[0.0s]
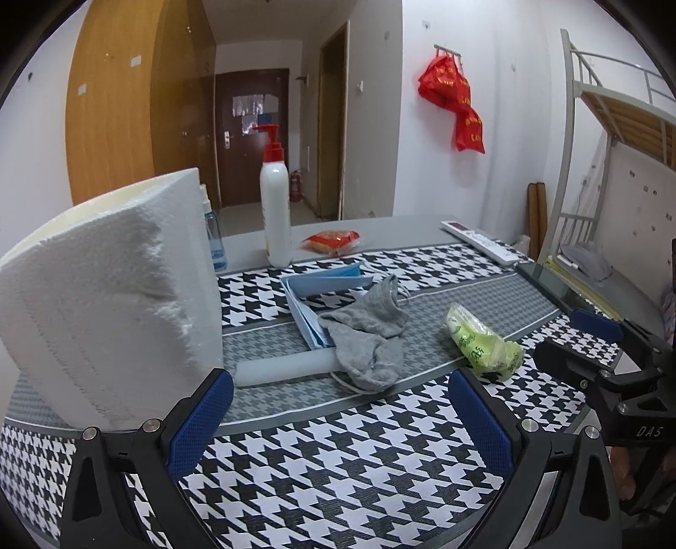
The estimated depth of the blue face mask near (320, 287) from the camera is 28 cm.
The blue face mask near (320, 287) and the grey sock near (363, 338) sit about 9 cm from each other.
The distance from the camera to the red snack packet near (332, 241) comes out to 39 cm.
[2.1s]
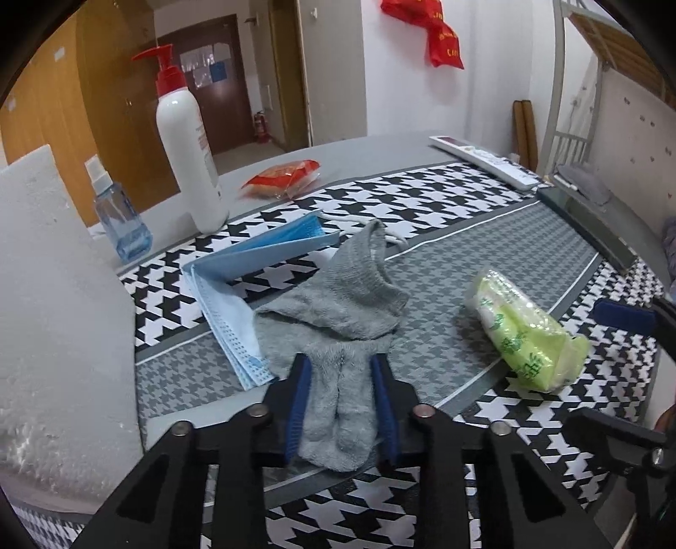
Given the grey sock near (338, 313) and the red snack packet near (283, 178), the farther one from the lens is the red snack packet.
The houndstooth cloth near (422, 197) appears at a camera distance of 24 cm.
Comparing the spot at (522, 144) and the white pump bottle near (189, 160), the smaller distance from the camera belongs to the white pump bottle near (189, 160).
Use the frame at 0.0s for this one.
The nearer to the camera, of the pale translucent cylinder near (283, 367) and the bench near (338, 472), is the bench.
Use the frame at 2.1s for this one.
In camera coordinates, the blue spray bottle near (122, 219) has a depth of 19 cm.
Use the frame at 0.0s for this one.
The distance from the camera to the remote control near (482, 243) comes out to 43 cm.
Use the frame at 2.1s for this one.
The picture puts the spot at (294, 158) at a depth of 34 cm.
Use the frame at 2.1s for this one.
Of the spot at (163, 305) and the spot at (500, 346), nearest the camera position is the spot at (500, 346).
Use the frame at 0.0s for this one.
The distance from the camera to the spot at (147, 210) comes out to 8 cm.
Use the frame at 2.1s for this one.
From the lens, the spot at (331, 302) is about 14 cm away.
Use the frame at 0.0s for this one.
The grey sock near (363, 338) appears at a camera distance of 21 cm.
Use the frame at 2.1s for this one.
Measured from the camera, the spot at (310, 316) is 14 cm away.
